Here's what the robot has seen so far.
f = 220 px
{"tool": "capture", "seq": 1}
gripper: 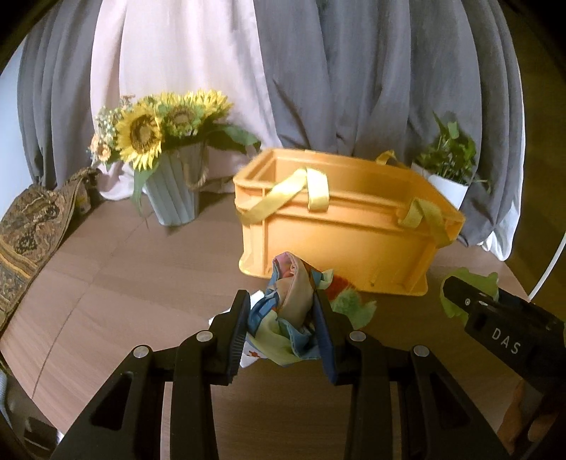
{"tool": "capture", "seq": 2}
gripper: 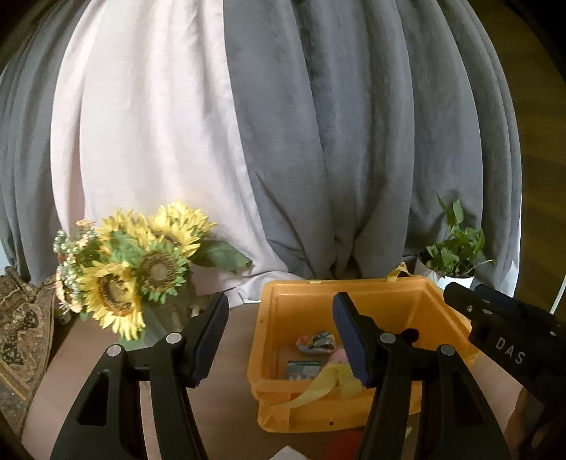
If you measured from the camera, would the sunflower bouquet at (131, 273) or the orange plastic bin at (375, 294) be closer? The sunflower bouquet.
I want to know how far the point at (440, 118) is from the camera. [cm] About 30.8 cm.
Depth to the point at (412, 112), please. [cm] About 28.8 cm.
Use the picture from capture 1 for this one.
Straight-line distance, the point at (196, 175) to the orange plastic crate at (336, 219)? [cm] About 27.8 cm.
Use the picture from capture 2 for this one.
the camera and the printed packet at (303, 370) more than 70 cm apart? No.
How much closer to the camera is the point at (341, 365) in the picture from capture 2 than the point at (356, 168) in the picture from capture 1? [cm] 18.8 cm.
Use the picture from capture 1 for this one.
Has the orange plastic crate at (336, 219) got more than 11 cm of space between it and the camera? Yes.
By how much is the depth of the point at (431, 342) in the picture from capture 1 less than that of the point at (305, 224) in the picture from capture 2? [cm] 20.3 cm.
